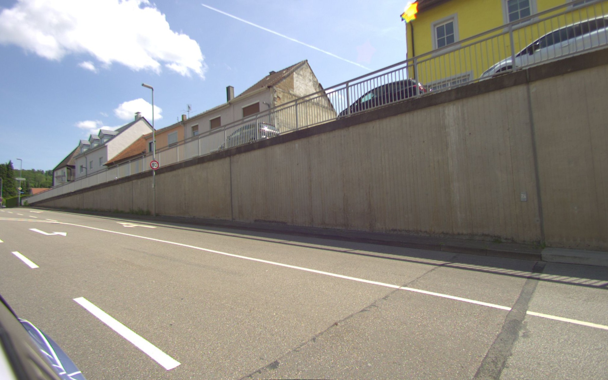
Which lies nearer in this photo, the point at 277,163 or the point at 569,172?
the point at 569,172

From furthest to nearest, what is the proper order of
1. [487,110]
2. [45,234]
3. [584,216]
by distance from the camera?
[45,234] > [487,110] > [584,216]

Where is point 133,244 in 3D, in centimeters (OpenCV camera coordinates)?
(-532, 174, 1012)

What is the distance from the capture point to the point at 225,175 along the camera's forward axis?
51.4 ft

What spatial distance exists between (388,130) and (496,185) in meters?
3.40

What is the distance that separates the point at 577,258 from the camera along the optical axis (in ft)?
20.5

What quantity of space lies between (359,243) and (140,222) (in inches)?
606

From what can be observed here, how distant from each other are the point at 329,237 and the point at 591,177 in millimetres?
6581

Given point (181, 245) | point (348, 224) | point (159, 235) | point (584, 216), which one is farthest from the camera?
point (159, 235)

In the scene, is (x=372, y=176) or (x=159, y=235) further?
(x=159, y=235)

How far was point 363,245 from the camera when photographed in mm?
9253

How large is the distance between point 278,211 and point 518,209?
8325mm

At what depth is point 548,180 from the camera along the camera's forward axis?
737 centimetres

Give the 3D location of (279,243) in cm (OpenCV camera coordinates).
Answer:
(-63, 167, 995)

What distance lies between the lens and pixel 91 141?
1957 inches

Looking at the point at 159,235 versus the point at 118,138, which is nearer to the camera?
the point at 159,235

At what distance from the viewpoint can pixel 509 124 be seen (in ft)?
25.9

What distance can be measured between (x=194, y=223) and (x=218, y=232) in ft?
13.2

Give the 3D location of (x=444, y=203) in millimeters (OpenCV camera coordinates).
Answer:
(4065, 390, 8869)

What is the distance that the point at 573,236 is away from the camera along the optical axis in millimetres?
7084

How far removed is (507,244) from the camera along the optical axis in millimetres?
7850

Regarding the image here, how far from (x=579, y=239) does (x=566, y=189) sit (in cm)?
110

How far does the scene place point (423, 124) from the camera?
9.33 m
